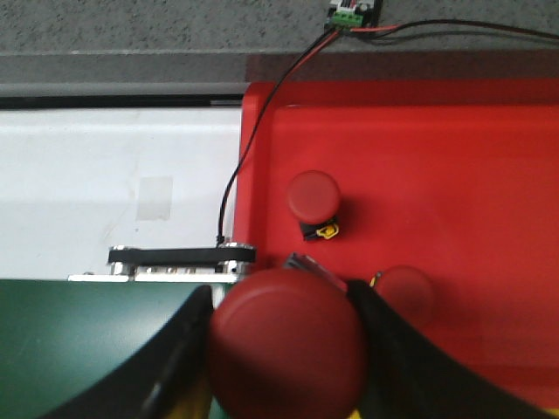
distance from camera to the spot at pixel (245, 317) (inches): 3.5
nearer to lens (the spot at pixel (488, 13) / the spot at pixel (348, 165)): spot at pixel (488, 13)
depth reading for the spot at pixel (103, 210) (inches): 15.2
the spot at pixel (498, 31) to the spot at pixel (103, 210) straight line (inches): 13.5
